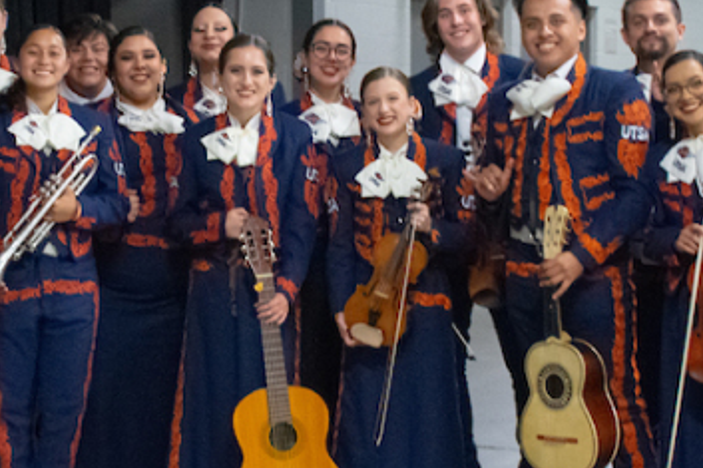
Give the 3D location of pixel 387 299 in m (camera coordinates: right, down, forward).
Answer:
(0.10, 0.18, 4.10)

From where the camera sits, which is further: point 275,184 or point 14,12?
point 14,12

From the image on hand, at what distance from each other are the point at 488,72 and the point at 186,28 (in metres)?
4.27

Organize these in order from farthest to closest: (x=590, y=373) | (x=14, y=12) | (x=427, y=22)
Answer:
(x=14, y=12)
(x=427, y=22)
(x=590, y=373)

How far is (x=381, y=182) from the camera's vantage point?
407 centimetres

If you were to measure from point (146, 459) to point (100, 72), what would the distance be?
1.21 m

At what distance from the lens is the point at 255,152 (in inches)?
163

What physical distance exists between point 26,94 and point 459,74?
1297 millimetres

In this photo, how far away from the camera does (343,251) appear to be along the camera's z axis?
165 inches

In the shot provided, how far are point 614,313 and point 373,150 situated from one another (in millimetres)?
791

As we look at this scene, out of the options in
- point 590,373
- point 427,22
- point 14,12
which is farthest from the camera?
point 14,12

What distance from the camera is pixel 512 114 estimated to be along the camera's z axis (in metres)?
4.10

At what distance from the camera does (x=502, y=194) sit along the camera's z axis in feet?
13.4

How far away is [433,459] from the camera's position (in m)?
4.18

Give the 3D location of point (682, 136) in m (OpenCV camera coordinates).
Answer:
(0.85, -0.25, 3.91)

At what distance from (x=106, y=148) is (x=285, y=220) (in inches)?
21.9

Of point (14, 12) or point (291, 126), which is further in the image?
point (14, 12)

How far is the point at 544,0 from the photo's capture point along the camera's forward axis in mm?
4052

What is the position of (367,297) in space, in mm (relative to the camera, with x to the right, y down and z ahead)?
(44, 179, 4139)

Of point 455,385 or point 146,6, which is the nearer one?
point 455,385

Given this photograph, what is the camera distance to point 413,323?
4.18m

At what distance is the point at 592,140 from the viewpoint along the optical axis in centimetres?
396

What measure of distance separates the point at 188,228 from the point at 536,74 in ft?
3.47
